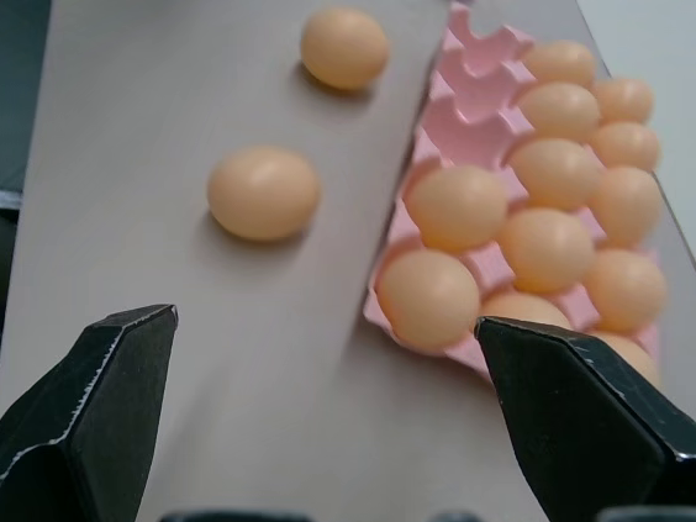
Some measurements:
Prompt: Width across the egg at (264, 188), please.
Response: About 4.7 cm

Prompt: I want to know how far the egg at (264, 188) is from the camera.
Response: About 19.5 cm

